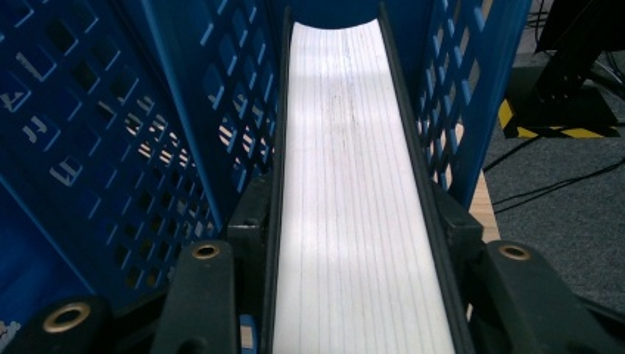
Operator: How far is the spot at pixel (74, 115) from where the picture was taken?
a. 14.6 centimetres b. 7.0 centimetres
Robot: a
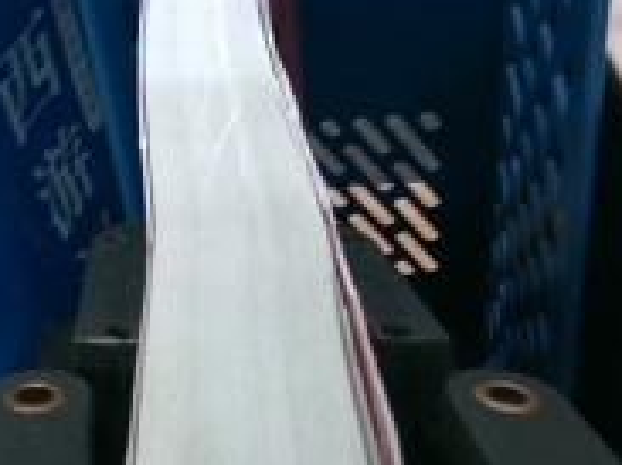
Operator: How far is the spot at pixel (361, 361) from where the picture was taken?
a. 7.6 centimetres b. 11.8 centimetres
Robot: a
